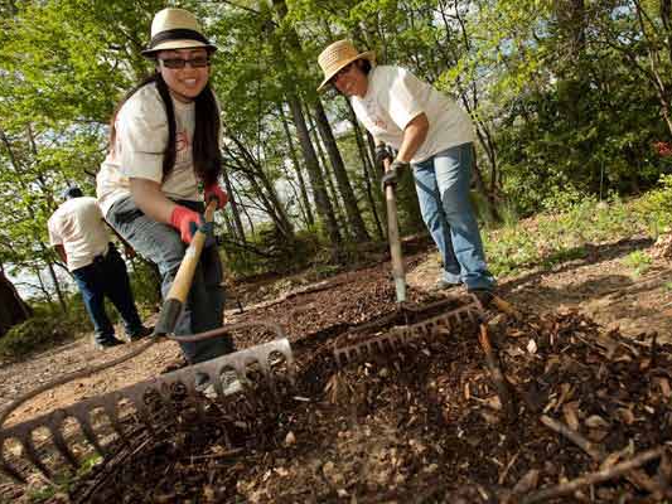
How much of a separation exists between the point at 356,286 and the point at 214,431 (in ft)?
9.86

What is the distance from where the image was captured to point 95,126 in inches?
249

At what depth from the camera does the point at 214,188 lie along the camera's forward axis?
2.64m

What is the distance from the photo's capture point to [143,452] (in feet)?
5.02

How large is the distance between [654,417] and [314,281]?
567cm

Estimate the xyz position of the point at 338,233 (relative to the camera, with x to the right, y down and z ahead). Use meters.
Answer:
(0.06, -0.40, 8.51)

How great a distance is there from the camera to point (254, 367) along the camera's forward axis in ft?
7.33

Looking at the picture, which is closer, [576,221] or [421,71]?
[576,221]

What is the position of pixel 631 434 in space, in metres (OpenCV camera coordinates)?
(0.84, 0.52, 1.11)

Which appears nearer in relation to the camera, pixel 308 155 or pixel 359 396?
pixel 359 396

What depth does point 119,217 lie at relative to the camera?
7.05 feet

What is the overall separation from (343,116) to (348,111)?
103 cm

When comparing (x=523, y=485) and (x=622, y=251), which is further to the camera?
(x=622, y=251)

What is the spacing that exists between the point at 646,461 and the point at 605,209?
4.69 m

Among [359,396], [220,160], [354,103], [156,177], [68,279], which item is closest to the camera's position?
[359,396]

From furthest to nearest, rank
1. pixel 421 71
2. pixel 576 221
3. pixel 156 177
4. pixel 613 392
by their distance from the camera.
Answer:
pixel 421 71 > pixel 576 221 > pixel 156 177 > pixel 613 392

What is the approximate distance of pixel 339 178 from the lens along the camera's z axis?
873cm

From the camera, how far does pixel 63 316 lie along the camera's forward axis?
6.98m

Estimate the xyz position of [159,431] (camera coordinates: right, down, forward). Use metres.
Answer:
(-0.73, 0.75, 1.61)

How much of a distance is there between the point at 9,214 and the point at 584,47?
30.4ft

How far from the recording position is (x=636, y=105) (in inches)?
241

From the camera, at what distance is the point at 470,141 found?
2832 millimetres

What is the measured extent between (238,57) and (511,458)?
750 centimetres
